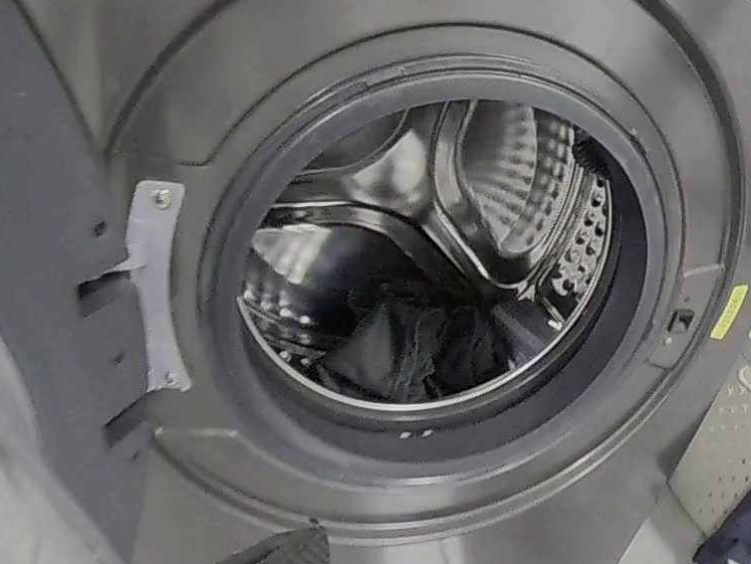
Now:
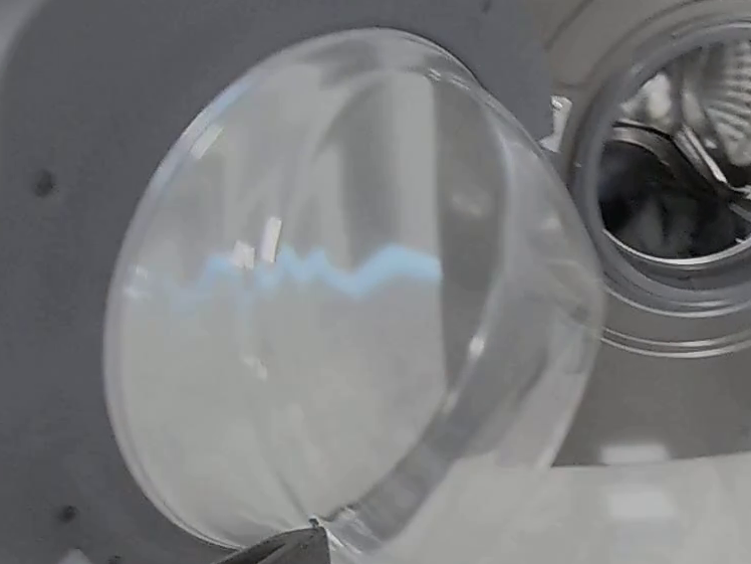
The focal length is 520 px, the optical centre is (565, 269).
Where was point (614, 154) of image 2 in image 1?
[343, 241]
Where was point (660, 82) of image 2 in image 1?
[411, 147]
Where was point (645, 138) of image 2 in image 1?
[384, 222]
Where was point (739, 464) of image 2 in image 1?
out of view
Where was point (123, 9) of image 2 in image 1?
out of view
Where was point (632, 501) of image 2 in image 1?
out of view
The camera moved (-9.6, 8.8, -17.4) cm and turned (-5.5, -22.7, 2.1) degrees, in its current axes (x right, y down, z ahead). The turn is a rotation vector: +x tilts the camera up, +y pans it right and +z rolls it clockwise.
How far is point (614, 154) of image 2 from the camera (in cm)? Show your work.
In image 1: (343, 241)
Lens distortion: too large to triangulate
Depth ≈ 78.8 cm
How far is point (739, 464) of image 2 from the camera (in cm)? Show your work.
In image 1: out of view, so can't triangulate
Depth ≈ 77.0 cm
